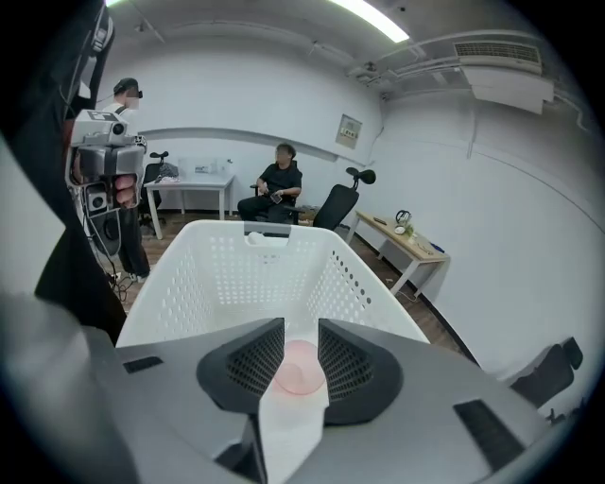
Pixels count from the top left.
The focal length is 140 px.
| the point at column 199, row 213 vs the point at column 321, row 219 closest | The point at column 321, row 219 |
| nearer item, the point at column 354, row 120 vs the point at column 325, row 211 | The point at column 325, row 211 |
| the point at column 406, row 230 camera range | 1.4 meters |
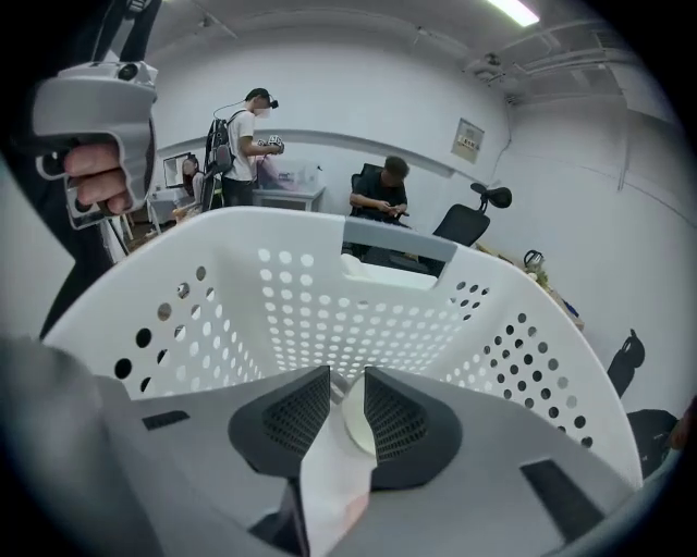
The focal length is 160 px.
| the point at column 445, row 175 vs the point at column 267, row 196 closest | The point at column 267, row 196 |
| nearer item, the point at column 338, row 189 vs the point at column 271, row 169 | The point at column 271, row 169 |
| the point at column 383, row 180 camera range | 1.4 meters |
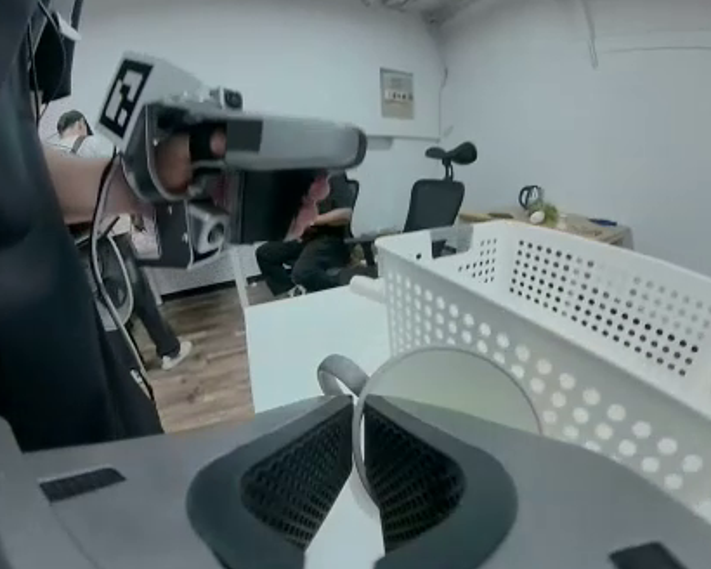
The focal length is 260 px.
| the point at column 319, row 40 vs the point at column 391, row 106 closest | The point at column 319, row 40 |
| nearer item, the point at column 335, row 320 vs the point at column 269, row 40 | The point at column 335, row 320 |
| the point at column 533, row 85 camera range | 1.7 meters |
